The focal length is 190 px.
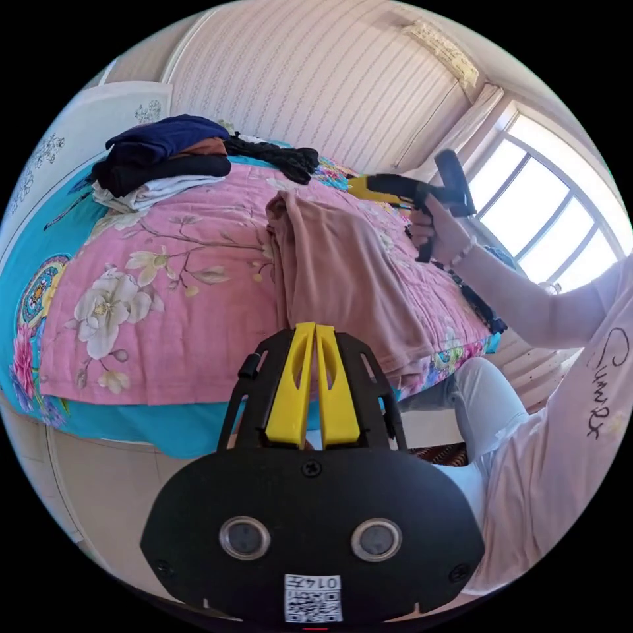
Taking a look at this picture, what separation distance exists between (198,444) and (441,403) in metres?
0.767

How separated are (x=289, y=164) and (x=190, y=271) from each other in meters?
0.731

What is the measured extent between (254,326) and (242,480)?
8.11 inches

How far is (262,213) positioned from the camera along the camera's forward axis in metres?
0.369

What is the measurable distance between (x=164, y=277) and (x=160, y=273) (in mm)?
10

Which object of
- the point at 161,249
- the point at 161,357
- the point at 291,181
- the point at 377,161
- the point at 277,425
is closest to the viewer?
the point at 277,425

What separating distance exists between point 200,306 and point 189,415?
13.5cm

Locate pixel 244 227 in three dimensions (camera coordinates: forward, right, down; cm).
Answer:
(31.3, -14.4, -18.4)

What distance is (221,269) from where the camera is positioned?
250mm

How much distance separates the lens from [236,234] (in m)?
0.295

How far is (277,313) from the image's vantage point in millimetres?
256

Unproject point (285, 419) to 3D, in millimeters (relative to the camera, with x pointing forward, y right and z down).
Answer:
(65, -13, 37)

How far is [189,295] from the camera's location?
0.683 ft

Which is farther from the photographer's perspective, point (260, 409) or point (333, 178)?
point (333, 178)

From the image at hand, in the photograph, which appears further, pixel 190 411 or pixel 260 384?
pixel 190 411

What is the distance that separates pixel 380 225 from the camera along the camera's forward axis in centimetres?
69.5

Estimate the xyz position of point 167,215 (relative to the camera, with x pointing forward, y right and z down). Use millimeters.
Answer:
(256, -301, -214)

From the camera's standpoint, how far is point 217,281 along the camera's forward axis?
239 mm

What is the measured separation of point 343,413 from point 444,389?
713mm

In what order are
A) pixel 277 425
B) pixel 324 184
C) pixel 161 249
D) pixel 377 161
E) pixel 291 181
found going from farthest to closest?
pixel 377 161, pixel 324 184, pixel 291 181, pixel 161 249, pixel 277 425

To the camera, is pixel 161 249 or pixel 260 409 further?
pixel 161 249

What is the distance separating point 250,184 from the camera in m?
0.439

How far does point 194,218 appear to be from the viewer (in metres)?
0.277
